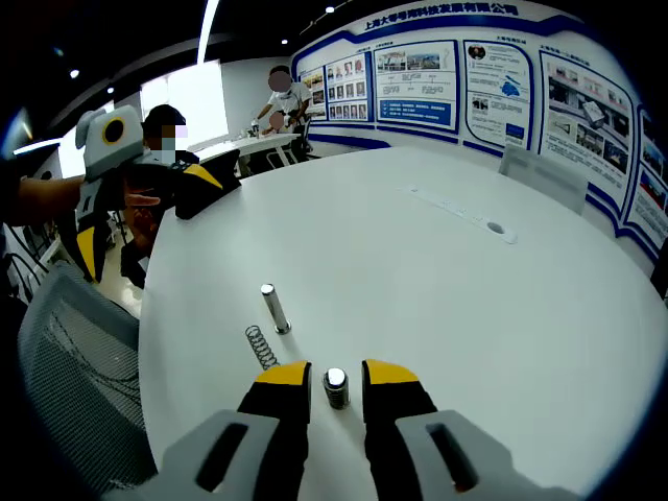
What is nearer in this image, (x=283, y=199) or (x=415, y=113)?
(x=283, y=199)

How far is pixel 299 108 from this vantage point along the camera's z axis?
7.228 ft

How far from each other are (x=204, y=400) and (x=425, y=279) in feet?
0.904

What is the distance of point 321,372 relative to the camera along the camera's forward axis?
0.173 meters

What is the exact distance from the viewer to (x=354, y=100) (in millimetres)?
2587

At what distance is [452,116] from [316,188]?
6.676ft

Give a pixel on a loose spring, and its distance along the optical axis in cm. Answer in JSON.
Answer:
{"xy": [259, 348], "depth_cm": 18.9}

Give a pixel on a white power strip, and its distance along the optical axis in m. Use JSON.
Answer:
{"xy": [460, 213], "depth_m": 0.392}

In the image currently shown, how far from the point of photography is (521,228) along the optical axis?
1.133 ft

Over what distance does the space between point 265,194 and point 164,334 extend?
0.417 metres

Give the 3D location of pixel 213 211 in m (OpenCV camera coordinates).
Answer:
(-0.312, -0.118, 0.482)

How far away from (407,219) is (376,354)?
0.862 feet

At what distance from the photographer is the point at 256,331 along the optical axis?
0.673ft

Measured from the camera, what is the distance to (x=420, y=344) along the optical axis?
0.610 ft

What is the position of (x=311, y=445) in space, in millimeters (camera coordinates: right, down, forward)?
(-20, 139, 120)

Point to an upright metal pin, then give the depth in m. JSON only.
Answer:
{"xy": [335, 387], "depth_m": 0.105}

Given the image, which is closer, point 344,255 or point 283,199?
point 344,255

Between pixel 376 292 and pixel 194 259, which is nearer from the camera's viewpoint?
pixel 376 292

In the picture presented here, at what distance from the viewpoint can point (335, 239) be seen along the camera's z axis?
0.336 meters

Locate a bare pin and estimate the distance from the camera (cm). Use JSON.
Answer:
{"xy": [275, 307], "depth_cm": 18.5}

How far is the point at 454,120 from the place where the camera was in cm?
163.5
